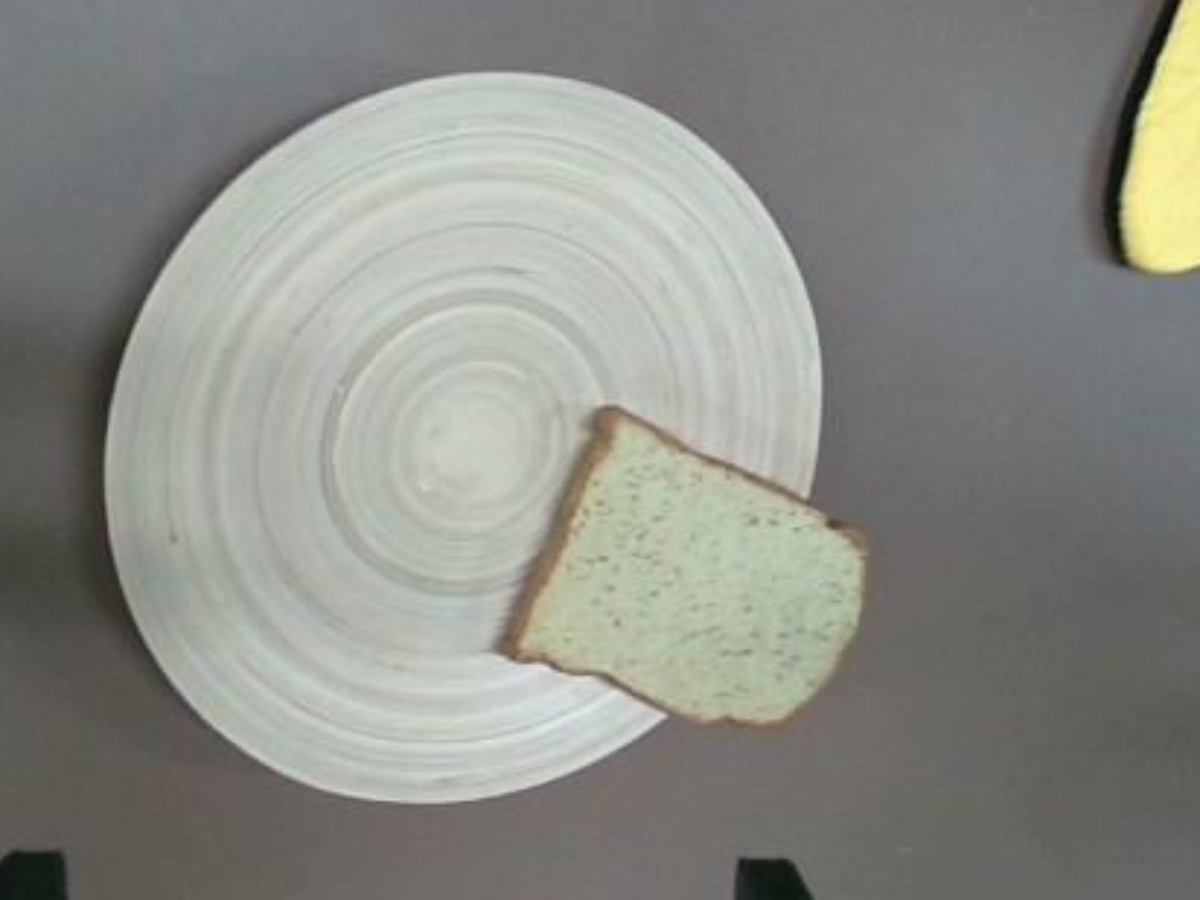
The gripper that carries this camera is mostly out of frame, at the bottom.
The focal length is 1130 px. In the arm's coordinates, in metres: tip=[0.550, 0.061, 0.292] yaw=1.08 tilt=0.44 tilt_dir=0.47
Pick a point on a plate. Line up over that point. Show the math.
Plate: pixel (374, 353)
Spot straight below the gripper: (174, 397)
Offset right in the image ≈ 0.080 m
Offset up in the image ≈ 0.003 m
Image right, in the arm's axes = (cos(yaw), sin(yaw)) = (cos(1.08), sin(1.08)) = (0.471, 0.882)
Image up, in the arm's axes = (-sin(yaw), cos(yaw)) = (-0.882, 0.471)
Move = offset right × image right + offset up × image up = 0.080 × (0.471, 0.882) + 0.003 × (-0.882, 0.471) = (0.035, 0.072) m
Goal = tip + move = (0.550, 0.061) + (0.035, 0.072) = (0.585, 0.133) m
Length of the move = √(0.035² + 0.072²) = 0.080 m
Already lined up (within 0.02 m)? 0.080 ≥ 0.02, so no
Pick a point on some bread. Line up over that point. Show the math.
Bread: pixel (691, 583)
Spot straight below the gripper: (174, 397)
Offset right in the image ≈ 0.205 m
Offset up in the image ≈ -0.103 m
Image right, in the arm's axes = (cos(yaw), sin(yaw)) = (cos(1.08), sin(1.08)) = (0.471, 0.882)
Image up, in the arm's axes = (-sin(yaw), cos(yaw)) = (-0.882, 0.471)
Move = offset right × image right + offset up × image up = 0.205 × (0.471, 0.882) + (-0.103) × (-0.882, 0.471) = (0.187, 0.132) m
Goal = tip + move = (0.550, 0.061) + (0.187, 0.132) = (0.737, 0.193) m
Length of the move = √(0.187² + 0.132²) = 0.229 m
Already lined up (within 0.02 m)? 0.229 ≥ 0.02, so no
